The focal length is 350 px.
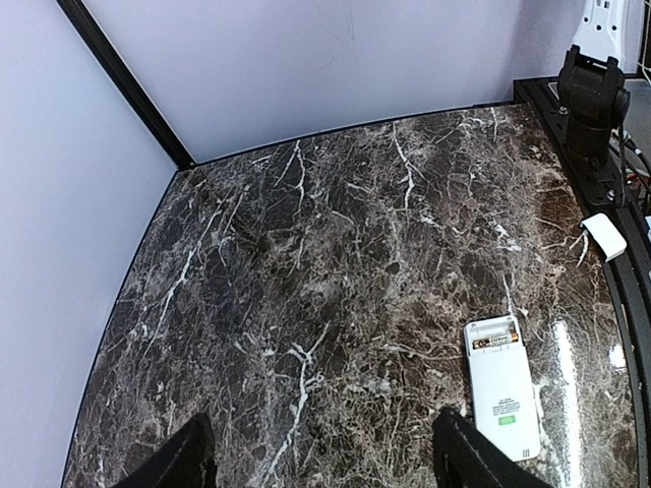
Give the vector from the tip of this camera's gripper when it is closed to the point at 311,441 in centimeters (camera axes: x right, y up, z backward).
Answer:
(-0.8, -13.7, -21.1)

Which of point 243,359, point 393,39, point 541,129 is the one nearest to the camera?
point 243,359

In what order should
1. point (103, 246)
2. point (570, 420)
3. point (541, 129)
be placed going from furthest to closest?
point (103, 246) > point (541, 129) > point (570, 420)

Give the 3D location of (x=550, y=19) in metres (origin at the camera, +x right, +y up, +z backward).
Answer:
(0.392, 0.378, -0.407)

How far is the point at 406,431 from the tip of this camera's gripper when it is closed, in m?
0.23

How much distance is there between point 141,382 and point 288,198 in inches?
13.59

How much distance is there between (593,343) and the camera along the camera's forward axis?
25.3cm

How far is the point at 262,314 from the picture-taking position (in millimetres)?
416

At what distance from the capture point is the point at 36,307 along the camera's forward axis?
1.349 ft

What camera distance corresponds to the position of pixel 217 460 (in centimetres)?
31.9

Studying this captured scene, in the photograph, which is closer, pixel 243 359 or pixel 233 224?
pixel 243 359

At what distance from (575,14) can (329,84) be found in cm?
47.5

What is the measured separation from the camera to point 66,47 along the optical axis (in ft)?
1.52

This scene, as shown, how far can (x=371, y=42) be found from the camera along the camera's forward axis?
0.52 m

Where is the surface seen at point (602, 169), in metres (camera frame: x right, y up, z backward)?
(0.368, 0.098, -0.337)

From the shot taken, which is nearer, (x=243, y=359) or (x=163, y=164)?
(x=243, y=359)

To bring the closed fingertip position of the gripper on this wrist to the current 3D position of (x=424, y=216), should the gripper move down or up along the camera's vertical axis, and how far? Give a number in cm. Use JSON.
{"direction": "up", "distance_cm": 9.0}

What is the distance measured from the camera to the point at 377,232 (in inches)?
16.83

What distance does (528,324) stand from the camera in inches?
11.54

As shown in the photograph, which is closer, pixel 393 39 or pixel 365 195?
pixel 365 195

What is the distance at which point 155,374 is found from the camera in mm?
416

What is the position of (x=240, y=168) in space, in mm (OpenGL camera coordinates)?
(-142, 143, -630)

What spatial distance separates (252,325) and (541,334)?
0.32m

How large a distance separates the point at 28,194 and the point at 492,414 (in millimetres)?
665

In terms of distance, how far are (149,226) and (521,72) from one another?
2.546ft

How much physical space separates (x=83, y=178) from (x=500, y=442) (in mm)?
702

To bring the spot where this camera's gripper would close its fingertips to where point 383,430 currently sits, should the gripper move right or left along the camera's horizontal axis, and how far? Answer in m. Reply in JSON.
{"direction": "right", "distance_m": 0.059}
